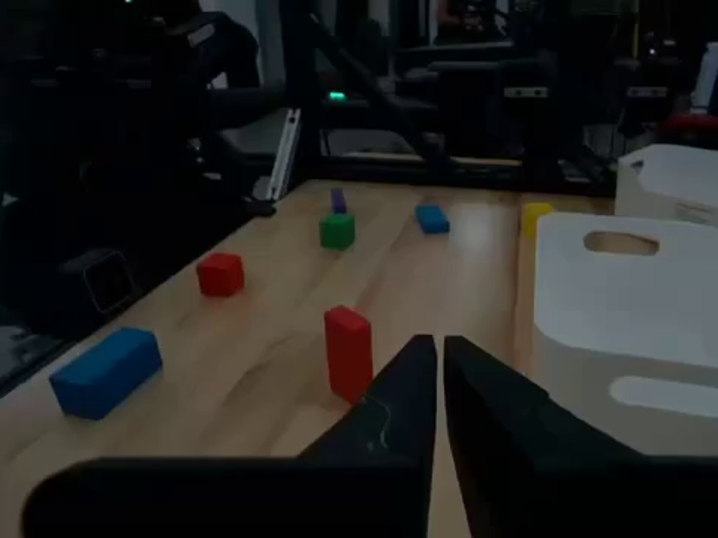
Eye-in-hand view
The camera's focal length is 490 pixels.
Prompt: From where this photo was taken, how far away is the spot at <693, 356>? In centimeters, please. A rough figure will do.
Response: That's 34 cm.

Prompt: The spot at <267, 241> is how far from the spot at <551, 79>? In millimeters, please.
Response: It comes to 356 mm.

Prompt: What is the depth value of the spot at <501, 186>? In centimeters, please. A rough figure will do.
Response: I'd estimate 71 cm.

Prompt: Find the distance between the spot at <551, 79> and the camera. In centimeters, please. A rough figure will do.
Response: Approximately 49 cm.

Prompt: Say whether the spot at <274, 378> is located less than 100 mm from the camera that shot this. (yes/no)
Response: No.

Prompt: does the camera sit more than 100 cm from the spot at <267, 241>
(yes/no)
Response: No.

